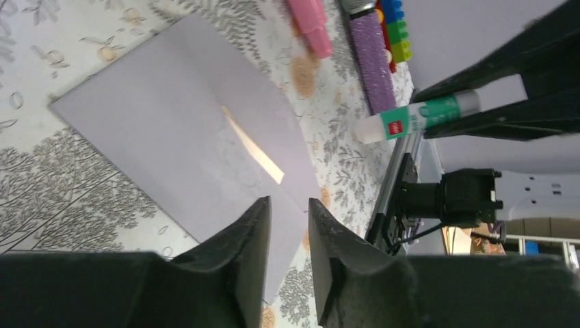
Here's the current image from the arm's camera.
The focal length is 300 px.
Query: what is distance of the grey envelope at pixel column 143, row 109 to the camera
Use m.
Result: 0.188 m.
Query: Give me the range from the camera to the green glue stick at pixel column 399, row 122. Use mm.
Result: 189 mm.
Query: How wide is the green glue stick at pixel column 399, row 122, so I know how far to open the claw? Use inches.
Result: 0.7 in.
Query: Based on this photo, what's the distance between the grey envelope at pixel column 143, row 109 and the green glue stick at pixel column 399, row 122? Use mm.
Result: 165 mm.
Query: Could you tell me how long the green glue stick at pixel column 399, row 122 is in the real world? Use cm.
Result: 7.8 cm.
